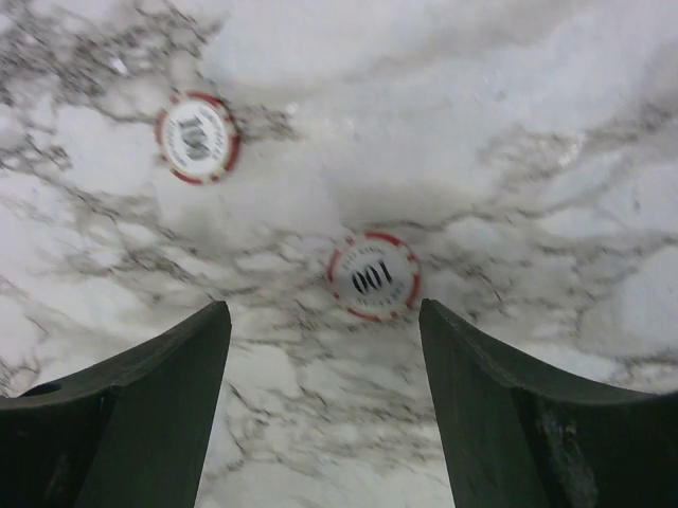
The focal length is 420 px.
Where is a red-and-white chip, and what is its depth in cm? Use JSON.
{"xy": [196, 132], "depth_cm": 18.7}
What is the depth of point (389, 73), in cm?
16.2
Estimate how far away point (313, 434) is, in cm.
21.4
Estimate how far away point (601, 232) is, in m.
0.158
